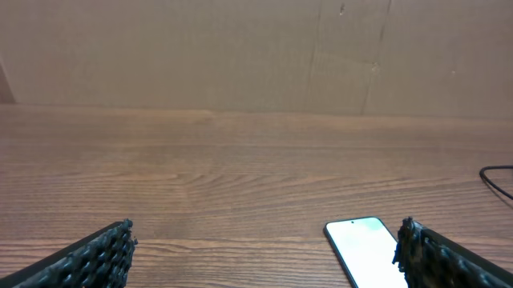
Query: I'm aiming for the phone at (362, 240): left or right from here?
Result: Right
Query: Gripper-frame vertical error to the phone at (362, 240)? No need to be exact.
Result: 0.16 m down
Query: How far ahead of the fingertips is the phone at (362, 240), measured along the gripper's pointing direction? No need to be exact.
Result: 0.15 m
